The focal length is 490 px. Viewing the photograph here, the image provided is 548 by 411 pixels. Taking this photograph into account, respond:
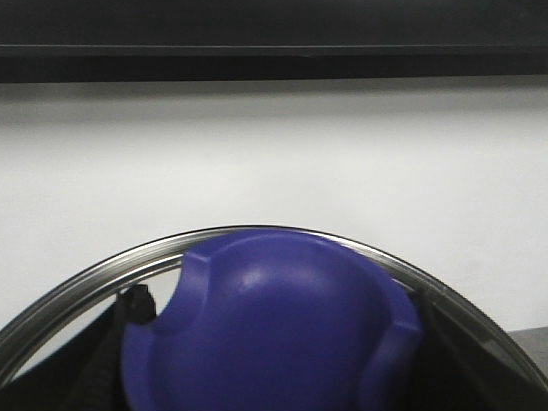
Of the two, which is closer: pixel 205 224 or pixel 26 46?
pixel 26 46

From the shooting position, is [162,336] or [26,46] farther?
[26,46]

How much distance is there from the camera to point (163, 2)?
290 mm

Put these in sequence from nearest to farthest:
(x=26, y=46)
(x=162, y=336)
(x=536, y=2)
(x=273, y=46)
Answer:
(x=162, y=336) < (x=26, y=46) < (x=273, y=46) < (x=536, y=2)

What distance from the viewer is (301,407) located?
4.01 inches

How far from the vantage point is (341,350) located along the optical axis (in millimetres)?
107

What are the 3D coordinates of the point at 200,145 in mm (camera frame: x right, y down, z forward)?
(-58, -48, 389)

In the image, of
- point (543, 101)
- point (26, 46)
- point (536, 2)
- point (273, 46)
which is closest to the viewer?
point (26, 46)

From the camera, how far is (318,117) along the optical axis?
40.2 cm

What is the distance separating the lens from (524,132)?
45.2cm

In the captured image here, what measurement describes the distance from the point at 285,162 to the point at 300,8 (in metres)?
0.136

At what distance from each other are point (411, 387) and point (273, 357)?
0.094 ft

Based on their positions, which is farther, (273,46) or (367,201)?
(367,201)

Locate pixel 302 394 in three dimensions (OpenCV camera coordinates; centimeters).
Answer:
(0.6, 3.9, 10.3)

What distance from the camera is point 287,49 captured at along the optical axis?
11.97 inches

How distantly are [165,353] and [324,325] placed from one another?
0.035 meters

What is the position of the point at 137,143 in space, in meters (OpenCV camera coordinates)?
(-0.105, -0.048, 0.377)

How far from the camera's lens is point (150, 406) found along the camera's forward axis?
8.7 cm

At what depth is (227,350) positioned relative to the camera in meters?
0.106

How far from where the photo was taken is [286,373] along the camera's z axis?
10.6 centimetres

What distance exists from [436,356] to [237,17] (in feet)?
0.856

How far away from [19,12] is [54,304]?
7.39 inches

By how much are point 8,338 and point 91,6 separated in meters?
0.199
